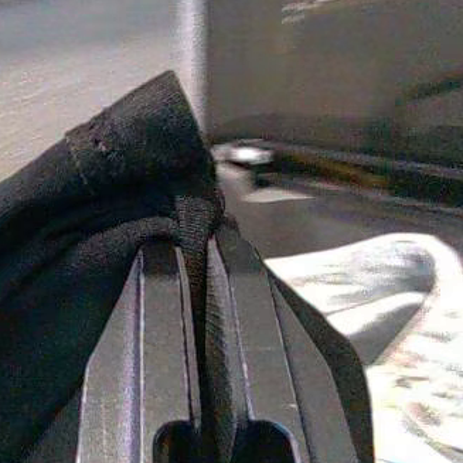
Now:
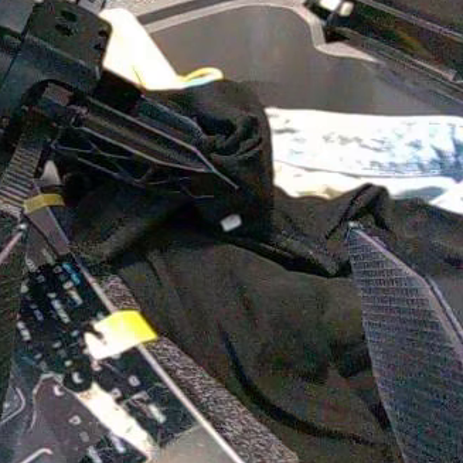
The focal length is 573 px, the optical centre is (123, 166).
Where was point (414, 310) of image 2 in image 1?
on the gripper
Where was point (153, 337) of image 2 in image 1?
out of view
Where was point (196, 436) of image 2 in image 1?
out of view
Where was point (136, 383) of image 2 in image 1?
out of view
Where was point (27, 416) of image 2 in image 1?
out of view
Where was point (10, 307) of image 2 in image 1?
on the gripper
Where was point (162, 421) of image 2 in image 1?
out of view
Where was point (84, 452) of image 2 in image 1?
out of view
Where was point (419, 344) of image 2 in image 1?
on the gripper
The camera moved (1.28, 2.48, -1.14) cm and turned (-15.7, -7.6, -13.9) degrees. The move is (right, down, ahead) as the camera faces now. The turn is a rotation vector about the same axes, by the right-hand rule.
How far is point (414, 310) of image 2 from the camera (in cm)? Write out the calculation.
Match in image 1: it moves with the camera, so can't triangulate
Depth by eye ≈ 8.5 cm
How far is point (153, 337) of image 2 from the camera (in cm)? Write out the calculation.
Match in image 1: out of view, so can't triangulate
Depth by eye ≈ 17.5 cm
